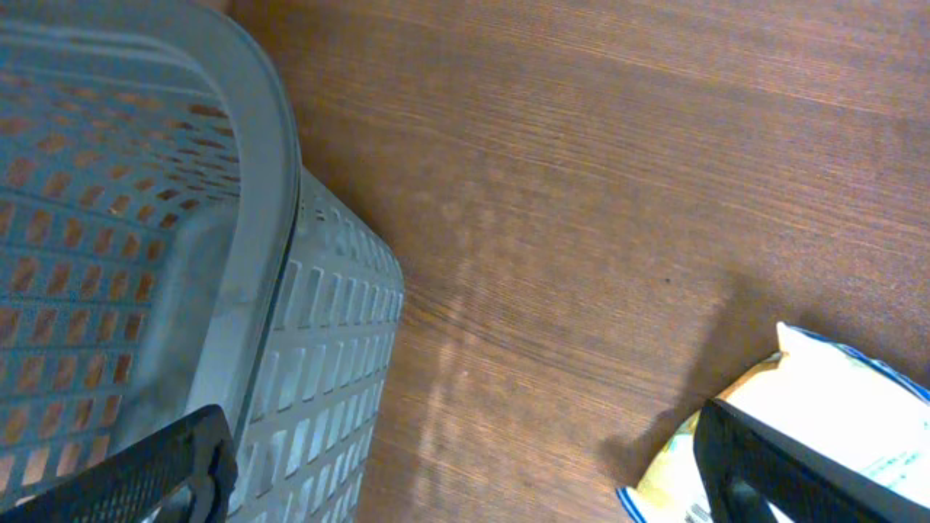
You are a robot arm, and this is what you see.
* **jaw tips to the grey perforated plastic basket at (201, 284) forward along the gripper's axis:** 31.1 cm
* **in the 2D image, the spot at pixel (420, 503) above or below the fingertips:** below
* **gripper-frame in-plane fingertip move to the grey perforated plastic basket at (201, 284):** 24.8 cm left; 13.7 cm down
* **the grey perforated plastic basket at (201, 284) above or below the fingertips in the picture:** above
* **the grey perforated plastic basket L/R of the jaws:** left
